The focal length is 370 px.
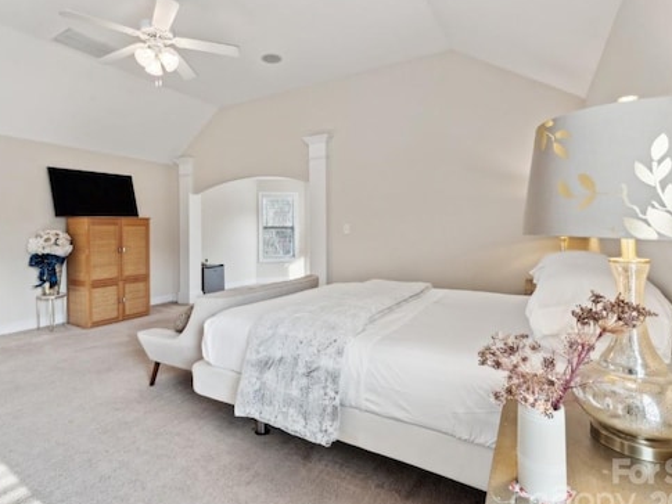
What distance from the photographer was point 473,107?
3913 millimetres

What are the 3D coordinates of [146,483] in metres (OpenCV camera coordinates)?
(-0.94, 1.14, 1.81)

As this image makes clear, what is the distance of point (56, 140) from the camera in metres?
4.64

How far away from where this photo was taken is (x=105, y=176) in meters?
5.28

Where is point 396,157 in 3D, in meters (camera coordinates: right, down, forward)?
(0.68, -1.09, 4.29)

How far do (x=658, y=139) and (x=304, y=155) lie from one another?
14.1 ft

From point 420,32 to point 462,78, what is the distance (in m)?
0.68

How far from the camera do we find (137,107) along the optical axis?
192 inches

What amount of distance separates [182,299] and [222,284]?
3.12ft

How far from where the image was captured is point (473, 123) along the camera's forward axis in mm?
3922

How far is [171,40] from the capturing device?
270 cm

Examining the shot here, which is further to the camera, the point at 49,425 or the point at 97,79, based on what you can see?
the point at 97,79

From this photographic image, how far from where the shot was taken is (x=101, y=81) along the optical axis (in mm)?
4281

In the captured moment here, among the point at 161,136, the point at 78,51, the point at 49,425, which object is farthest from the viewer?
the point at 161,136

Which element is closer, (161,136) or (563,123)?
(563,123)

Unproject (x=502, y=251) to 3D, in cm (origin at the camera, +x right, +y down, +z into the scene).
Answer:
(163, -1, 382)

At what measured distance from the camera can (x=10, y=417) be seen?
238 cm

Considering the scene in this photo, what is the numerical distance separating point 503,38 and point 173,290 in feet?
19.1

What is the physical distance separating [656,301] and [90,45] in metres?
4.88

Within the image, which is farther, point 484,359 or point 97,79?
point 97,79

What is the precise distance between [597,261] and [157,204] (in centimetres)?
596

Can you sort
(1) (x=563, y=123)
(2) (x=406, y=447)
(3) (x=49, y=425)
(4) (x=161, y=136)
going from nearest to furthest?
1. (1) (x=563, y=123)
2. (2) (x=406, y=447)
3. (3) (x=49, y=425)
4. (4) (x=161, y=136)

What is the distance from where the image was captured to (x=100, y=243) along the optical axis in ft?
15.5
